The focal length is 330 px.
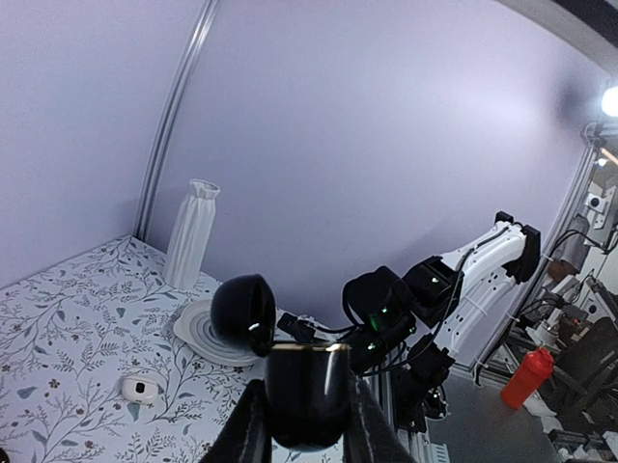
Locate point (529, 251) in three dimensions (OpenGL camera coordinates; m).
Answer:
(0.403, -0.044, -0.500)

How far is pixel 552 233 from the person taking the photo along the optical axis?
667 mm

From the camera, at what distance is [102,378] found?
15.41 inches

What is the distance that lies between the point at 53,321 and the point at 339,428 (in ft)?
1.90

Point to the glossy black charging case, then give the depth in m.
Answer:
(307, 391), 0.074 m

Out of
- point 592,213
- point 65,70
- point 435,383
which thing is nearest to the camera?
point 65,70

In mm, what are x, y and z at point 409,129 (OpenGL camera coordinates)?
(232, 217, -690)

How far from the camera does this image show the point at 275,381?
0.08 m

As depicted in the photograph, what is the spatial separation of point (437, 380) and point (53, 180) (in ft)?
2.67

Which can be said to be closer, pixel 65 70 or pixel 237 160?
pixel 65 70

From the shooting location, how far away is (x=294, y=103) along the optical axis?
72.2cm

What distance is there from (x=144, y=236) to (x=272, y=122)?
48.6 cm

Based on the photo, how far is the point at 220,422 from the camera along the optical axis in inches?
16.39

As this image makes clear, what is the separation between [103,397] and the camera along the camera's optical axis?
1.189ft

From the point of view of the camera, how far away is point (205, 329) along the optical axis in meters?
0.59

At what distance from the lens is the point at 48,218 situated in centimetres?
50.8

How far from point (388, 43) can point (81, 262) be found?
84.6 centimetres

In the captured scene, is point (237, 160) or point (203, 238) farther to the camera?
point (237, 160)
